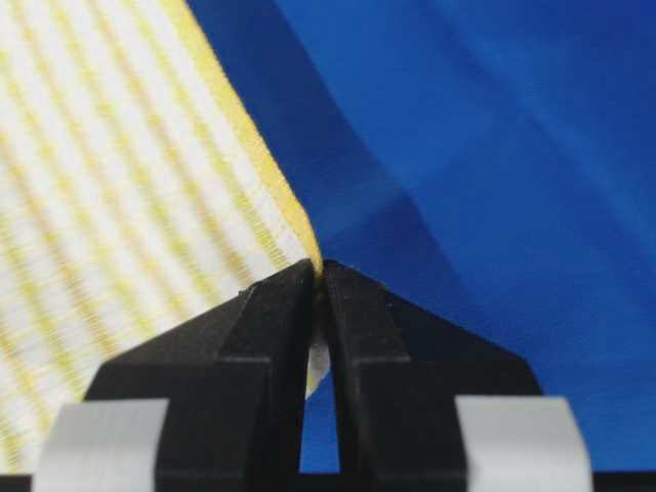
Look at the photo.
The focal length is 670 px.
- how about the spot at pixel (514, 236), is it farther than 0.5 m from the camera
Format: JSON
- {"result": false}
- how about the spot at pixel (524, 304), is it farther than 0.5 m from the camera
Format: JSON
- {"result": false}
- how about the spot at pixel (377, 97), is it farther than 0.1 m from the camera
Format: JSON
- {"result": true}
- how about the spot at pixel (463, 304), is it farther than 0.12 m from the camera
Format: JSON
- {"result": true}
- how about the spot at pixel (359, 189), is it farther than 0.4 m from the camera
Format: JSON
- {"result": false}
